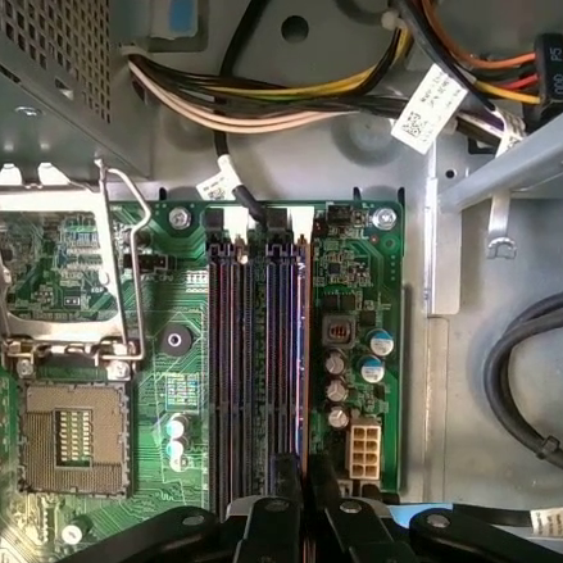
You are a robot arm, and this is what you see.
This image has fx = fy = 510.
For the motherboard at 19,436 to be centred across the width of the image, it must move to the right.
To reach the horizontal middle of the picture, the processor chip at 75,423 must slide right.
